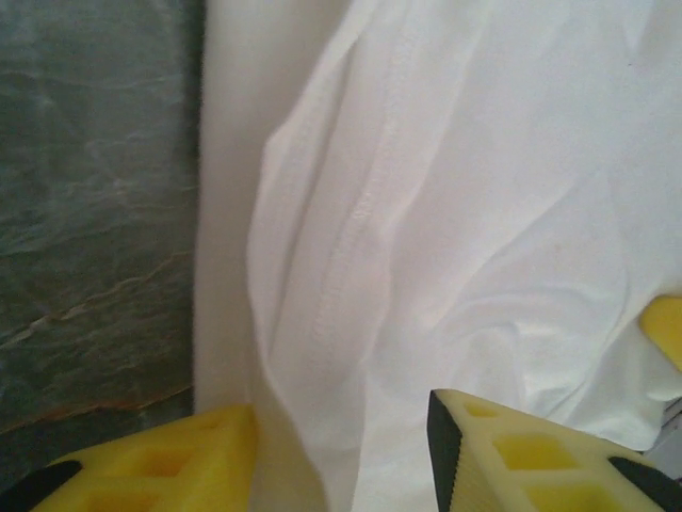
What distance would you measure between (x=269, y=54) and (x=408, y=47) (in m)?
0.033

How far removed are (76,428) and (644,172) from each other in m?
0.197

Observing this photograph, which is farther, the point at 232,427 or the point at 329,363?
the point at 329,363

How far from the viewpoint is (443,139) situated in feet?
0.358

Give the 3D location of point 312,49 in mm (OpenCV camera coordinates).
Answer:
(-5, -41, 83)

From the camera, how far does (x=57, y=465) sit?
6.5 cm

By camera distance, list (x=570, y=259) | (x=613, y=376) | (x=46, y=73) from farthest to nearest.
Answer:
(x=613, y=376) → (x=570, y=259) → (x=46, y=73)

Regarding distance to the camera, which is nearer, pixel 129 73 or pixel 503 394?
pixel 129 73

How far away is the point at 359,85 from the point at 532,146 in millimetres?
67

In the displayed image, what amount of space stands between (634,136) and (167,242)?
0.535ft

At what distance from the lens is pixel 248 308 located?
93mm

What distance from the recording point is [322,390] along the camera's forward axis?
0.348 ft

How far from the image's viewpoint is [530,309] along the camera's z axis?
0.148 metres

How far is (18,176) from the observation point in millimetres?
69

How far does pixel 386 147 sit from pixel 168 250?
5.4 cm

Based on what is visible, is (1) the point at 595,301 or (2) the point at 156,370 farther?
(1) the point at 595,301

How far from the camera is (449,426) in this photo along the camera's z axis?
7.9 cm

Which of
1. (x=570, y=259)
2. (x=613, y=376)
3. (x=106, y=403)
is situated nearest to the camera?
(x=106, y=403)

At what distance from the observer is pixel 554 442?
6.9 cm

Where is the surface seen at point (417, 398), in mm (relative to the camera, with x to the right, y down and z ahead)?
(26, 44, 132)

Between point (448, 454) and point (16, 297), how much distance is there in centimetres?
8.4

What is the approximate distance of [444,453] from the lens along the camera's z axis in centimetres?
8.1

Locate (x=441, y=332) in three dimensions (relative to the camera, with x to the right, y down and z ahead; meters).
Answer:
(0.033, 0.023, 0.129)
